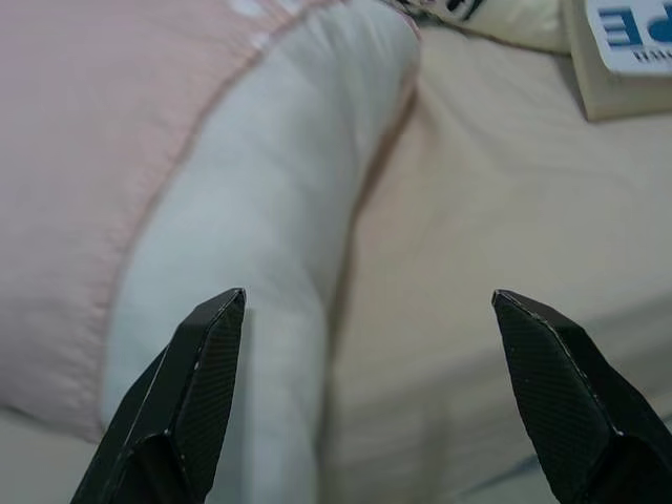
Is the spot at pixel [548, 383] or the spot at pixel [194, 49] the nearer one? the spot at pixel [548, 383]
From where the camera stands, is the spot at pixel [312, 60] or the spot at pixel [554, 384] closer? the spot at pixel [554, 384]
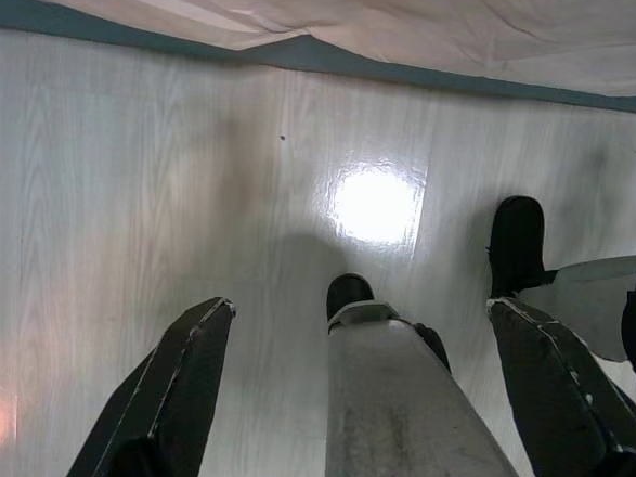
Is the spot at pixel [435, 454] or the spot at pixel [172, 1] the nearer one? the spot at pixel [435, 454]
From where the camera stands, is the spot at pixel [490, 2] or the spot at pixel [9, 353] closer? the spot at pixel [490, 2]
